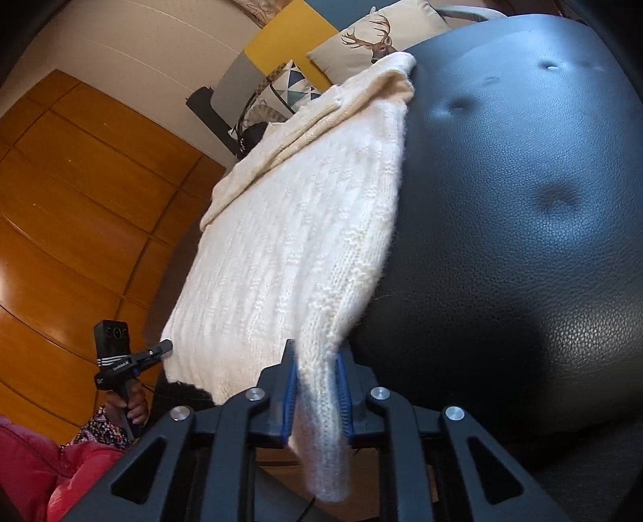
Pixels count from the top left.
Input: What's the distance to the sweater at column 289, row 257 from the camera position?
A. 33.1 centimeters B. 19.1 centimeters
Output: B.
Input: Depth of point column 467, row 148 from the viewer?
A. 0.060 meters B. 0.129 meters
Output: B.
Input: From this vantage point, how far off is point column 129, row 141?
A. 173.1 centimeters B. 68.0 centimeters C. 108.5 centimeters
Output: C.
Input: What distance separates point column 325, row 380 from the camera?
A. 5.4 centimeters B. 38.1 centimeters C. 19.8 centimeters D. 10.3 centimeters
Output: D.
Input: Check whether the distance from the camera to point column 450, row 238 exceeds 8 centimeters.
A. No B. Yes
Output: B.
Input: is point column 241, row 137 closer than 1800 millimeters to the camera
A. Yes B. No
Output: A.
